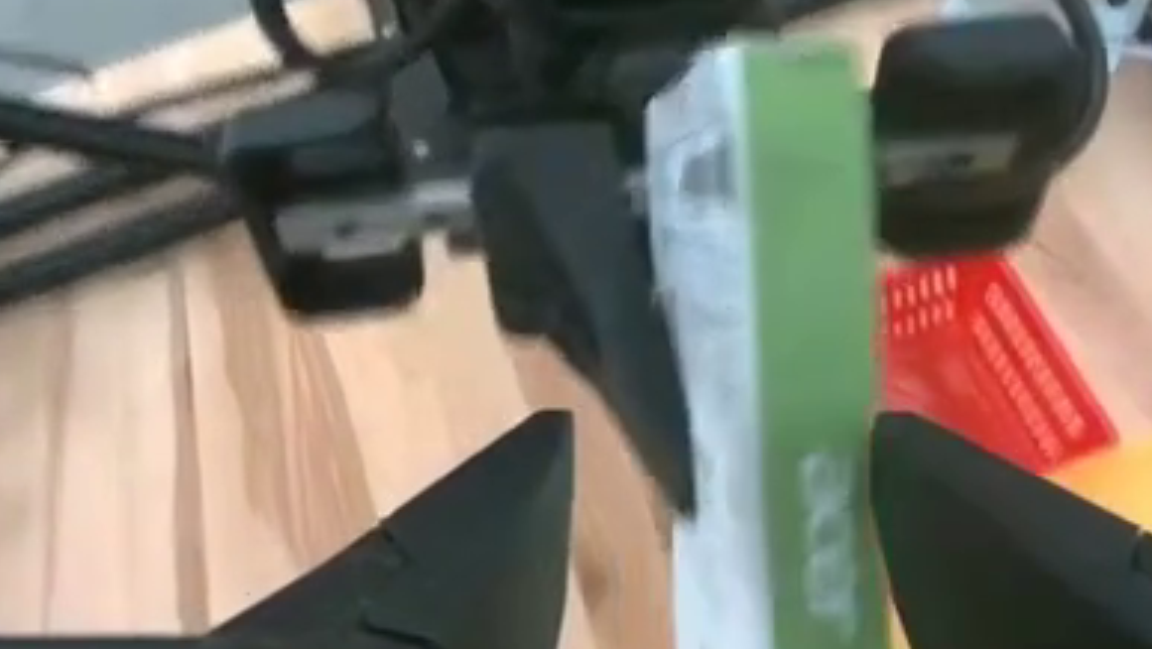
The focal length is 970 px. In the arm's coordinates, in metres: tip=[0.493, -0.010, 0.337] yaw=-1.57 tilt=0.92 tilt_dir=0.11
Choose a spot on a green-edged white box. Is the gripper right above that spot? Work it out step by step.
Green-edged white box: pixel (760, 153)
Spot straight below the gripper: (729, 468)
Offset right in the image ≈ 0.006 m
Offset up in the image ≈ 0.030 m
Image right, in the arm's axes = (cos(yaw), sin(yaw)) = (cos(-1.57), sin(-1.57)) = (0.001, -1.000)
Image up, in the arm's axes = (-sin(yaw), cos(yaw)) = (1.000, 0.001)
Move = offset right × image right + offset up × image up = 0.006 × (0.001, -1.000) + 0.030 × (1.000, 0.001) = (0.030, -0.006) m
New position = tip + move = (0.493, -0.010) + (0.030, -0.006) = (0.523, -0.016) m
Distance to move = √(0.030² + (-0.006)²) = 0.031 m
Lined up (within 0.02 m)? 0.031 ≥ 0.02, so no
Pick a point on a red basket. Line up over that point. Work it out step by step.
Red basket: pixel (977, 364)
Spot straight below the gripper: (729, 468)
Offset right in the image ≈ 0.110 m
Offset up in the image ≈ 0.174 m
Image right, in the arm's axes = (cos(yaw), sin(yaw)) = (cos(-1.57), sin(-1.57)) = (0.001, -1.000)
Image up, in the arm's axes = (-sin(yaw), cos(yaw)) = (1.000, 0.001)
Move = offset right × image right + offset up × image up = 0.110 × (0.001, -1.000) + 0.174 × (1.000, 0.001) = (0.174, -0.110) m
New position = tip + move = (0.493, -0.010) + (0.174, -0.110) = (0.667, -0.120) m
Distance to move = √(0.174² + (-0.110)²) = 0.206 m
Lined up to begin with (within 0.02 m)? 0.206 ≥ 0.02, so no
